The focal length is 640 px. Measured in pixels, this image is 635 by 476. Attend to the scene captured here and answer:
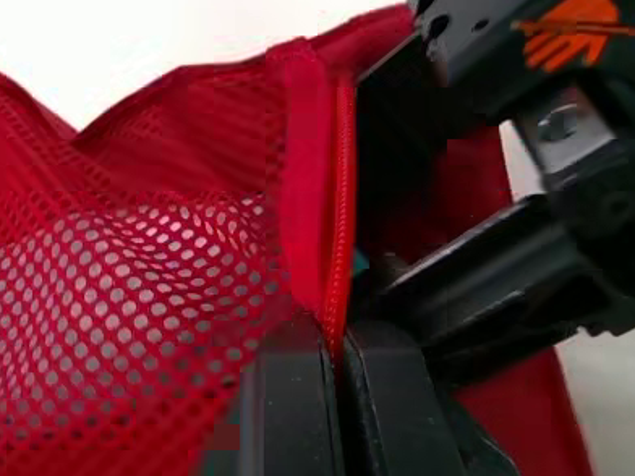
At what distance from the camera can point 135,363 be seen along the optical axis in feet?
0.39

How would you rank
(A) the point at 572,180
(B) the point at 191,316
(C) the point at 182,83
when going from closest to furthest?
(A) the point at 572,180 → (B) the point at 191,316 → (C) the point at 182,83

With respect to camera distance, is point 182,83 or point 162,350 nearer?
point 162,350

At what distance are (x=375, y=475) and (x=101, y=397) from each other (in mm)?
72

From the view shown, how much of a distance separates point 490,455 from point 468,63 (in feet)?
0.19

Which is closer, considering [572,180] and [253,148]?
[572,180]

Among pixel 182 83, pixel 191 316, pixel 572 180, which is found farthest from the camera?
pixel 182 83

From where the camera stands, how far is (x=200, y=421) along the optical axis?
11.2 cm

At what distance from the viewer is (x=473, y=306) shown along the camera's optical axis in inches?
4.18

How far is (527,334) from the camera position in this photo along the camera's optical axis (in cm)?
10.7

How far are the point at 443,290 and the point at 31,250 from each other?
94mm

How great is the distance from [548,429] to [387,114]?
0.07 meters

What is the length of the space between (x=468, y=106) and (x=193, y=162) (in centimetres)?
8.1

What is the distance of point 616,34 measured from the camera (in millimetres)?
91

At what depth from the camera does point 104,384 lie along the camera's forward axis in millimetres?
117

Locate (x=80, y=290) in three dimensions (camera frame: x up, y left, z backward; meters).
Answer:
(-0.011, 0.051, -0.131)

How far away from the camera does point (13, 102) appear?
6.85 inches

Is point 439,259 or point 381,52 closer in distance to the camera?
point 439,259

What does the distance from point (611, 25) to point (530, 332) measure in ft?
0.16

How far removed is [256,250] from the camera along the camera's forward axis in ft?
0.44

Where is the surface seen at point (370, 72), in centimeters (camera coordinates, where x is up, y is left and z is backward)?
(3.4, -1.1, -13.3)

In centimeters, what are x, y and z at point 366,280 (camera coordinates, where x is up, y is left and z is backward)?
(-0.8, -0.9, -11.4)

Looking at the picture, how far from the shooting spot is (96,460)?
11.2 centimetres
